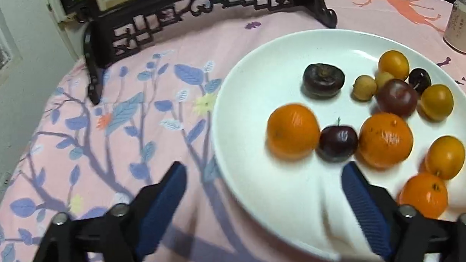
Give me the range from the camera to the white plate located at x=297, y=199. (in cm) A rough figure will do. About 16 centimeters
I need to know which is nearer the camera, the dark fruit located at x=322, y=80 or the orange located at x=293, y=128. The orange
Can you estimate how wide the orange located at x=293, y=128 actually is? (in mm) About 39 millimeters
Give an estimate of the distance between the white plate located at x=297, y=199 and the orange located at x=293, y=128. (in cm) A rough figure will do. About 5 centimeters
